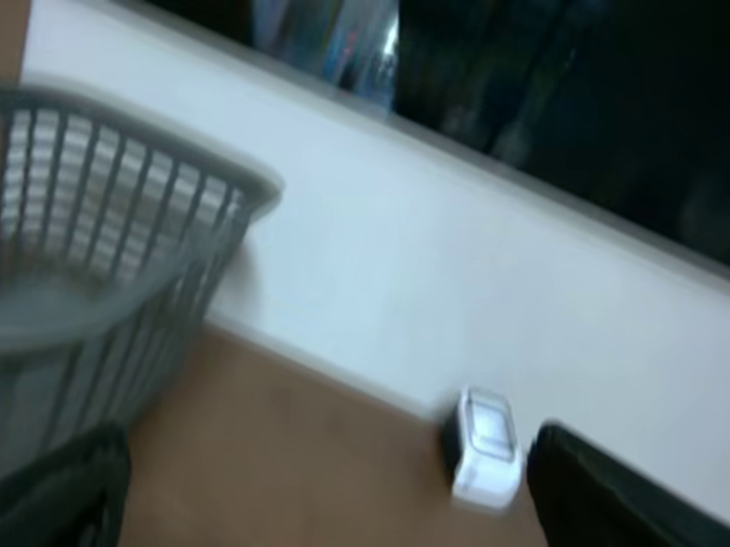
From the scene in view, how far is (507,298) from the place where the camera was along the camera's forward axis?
0.73m

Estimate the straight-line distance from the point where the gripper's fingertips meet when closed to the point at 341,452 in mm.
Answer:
566

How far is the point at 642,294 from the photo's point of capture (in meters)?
0.71

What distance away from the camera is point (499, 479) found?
2.195 feet

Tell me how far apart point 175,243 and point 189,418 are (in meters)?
0.21

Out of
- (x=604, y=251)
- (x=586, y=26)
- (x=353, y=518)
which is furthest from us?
(x=604, y=251)

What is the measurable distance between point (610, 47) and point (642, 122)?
0.10 meters

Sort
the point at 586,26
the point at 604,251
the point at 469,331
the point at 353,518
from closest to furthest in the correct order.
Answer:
the point at 353,518 < the point at 586,26 < the point at 604,251 < the point at 469,331

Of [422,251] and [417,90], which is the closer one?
[417,90]

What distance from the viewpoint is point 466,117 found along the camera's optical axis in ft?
2.17

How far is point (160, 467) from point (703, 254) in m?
0.74

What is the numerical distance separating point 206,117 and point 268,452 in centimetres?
44.8

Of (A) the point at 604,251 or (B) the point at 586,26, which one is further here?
(A) the point at 604,251

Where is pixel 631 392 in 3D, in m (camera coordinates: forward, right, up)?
(0.770, 0.398, -0.179)

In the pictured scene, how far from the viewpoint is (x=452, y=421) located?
0.71 m

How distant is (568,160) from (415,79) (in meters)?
0.23

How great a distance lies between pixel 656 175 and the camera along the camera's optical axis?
2.215ft

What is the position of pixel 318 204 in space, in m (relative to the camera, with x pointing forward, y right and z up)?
(0.699, -0.067, 0.098)

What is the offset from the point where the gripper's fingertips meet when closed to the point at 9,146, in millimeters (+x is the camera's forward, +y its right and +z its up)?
(390, -363, 167)

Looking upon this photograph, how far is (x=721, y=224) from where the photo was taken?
69.2 cm

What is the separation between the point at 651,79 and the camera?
63.7 centimetres

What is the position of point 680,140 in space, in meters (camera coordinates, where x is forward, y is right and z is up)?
(0.660, 0.401, 0.170)

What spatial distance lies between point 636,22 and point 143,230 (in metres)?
0.65

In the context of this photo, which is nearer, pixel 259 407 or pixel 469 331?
pixel 259 407

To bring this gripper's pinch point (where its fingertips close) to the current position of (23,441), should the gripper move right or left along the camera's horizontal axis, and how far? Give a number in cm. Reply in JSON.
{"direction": "left", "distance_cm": 18.9}

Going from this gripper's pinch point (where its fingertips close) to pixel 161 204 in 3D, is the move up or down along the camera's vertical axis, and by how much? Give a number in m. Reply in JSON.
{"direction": "up", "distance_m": 0.116}

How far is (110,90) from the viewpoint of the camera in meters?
0.66
